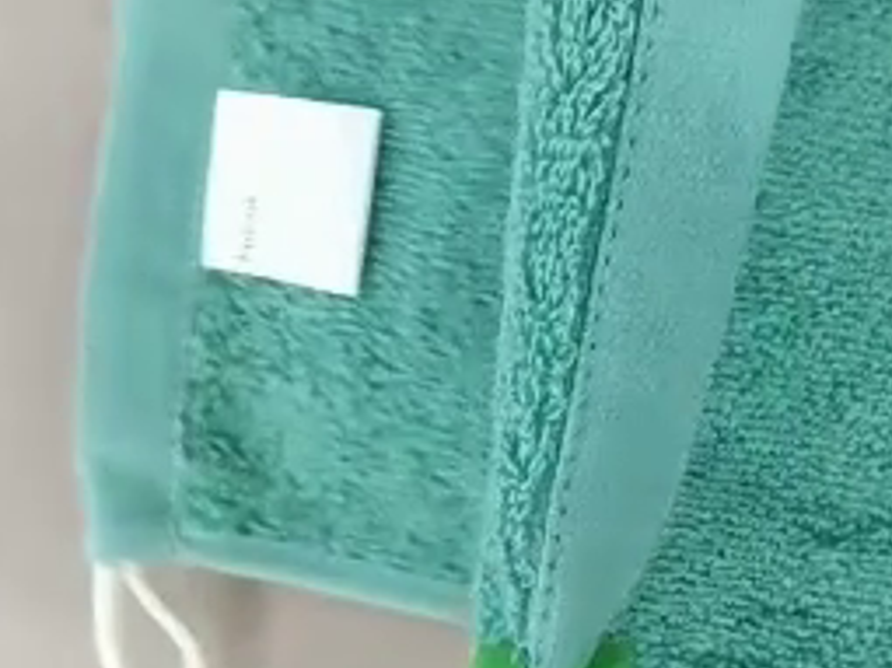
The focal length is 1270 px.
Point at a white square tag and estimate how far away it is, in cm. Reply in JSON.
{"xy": [299, 187], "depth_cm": 20.4}
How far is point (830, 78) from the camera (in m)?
0.18
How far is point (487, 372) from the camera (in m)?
0.20
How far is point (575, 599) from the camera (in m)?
0.15
